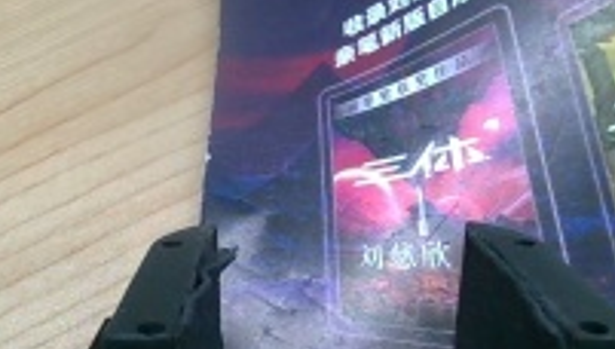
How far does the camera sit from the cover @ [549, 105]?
4.8 inches
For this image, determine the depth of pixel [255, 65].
6.0 inches
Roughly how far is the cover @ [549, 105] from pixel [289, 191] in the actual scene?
2.0 inches
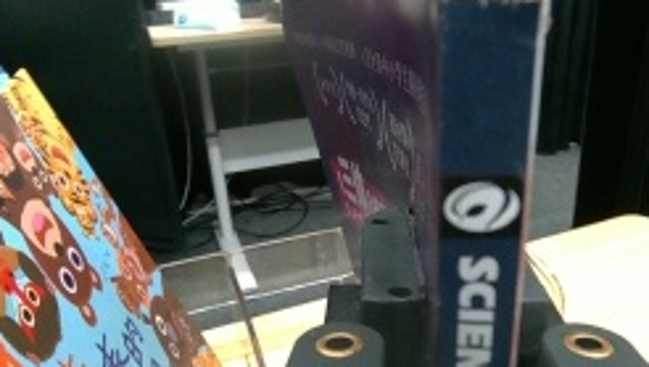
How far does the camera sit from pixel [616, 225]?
24.8 inches
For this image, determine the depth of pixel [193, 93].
76.7 inches
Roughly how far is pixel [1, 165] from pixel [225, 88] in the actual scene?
69.4 inches
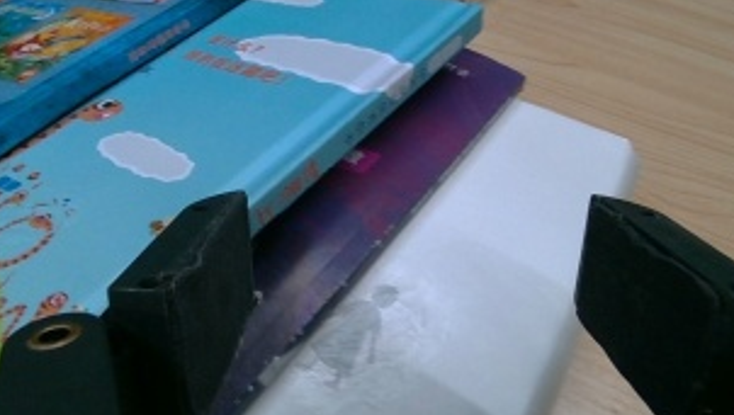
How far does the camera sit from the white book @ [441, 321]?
5.5 inches
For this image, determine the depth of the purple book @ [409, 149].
6.6 inches
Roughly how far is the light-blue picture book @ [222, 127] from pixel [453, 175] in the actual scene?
2.9 inches
